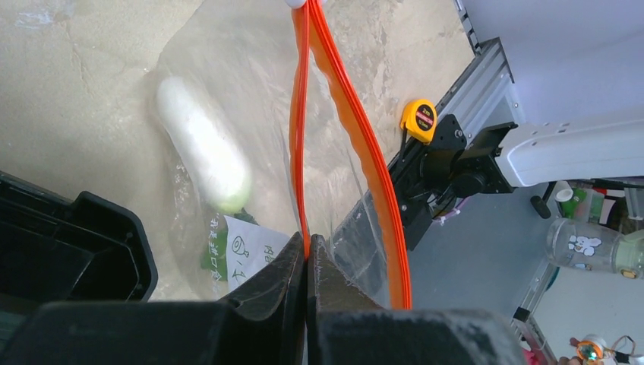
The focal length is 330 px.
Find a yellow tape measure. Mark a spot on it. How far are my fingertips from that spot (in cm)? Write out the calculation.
Where the fingertips would meet: at (310, 238), depth: about 14.8 cm
Yellow tape measure: at (419, 119), depth: about 48.7 cm
Forward = object depth - fingertip depth = 48.7 - 14.8 = 33.9 cm
Right of the fingertips: about 14.6 cm
Down from the fingertips: about -12.0 cm
Straight-line distance = sqrt(forward^2 + right^2 + down^2) = sqrt(33.9^2 + 14.6^2 + (-12.0)^2) = 38.8 cm
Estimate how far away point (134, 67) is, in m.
0.301
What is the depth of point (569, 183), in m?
0.753
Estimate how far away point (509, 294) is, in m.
0.713
